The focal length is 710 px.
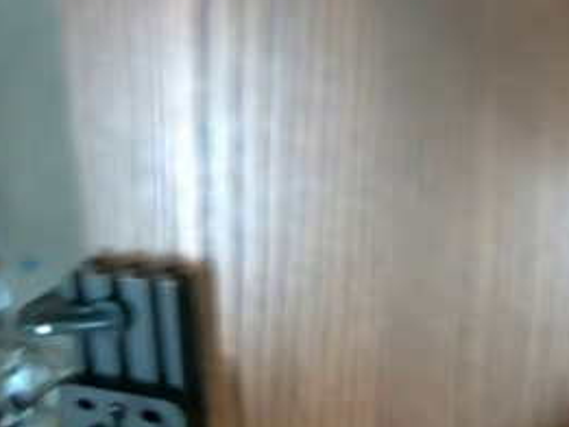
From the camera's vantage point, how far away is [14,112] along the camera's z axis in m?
1.378

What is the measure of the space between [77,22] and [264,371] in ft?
0.581

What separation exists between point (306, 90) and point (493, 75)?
0.073 m

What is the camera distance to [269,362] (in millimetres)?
325

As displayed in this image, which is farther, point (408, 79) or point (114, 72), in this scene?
point (114, 72)

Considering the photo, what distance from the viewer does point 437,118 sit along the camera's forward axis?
0.269 metres

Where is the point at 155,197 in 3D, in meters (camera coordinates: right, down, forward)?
(-0.058, -0.007, 0.323)

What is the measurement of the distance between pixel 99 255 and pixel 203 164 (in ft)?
0.248

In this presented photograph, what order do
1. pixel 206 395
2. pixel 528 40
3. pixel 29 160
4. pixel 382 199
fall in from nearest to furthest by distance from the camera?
pixel 528 40, pixel 382 199, pixel 206 395, pixel 29 160

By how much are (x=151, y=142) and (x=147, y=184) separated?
1.9 centimetres

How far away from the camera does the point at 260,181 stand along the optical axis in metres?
0.303

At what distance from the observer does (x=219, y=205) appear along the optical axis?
313mm

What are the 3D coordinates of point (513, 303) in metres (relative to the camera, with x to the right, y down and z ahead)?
(0.090, 0.036, 0.276)

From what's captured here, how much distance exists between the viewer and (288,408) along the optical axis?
12.87 inches

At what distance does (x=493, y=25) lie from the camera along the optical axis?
25.4 centimetres

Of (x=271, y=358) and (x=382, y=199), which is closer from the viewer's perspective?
(x=382, y=199)

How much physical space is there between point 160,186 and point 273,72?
0.248 ft

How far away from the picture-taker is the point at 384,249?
11.41 inches

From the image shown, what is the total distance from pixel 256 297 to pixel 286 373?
1.52 inches

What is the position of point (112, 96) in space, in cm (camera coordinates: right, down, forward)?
(-7.6, -5.2, 31.9)

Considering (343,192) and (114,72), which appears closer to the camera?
(343,192)

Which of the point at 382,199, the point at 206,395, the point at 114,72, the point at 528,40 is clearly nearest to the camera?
the point at 528,40

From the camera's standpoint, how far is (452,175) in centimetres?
27.2
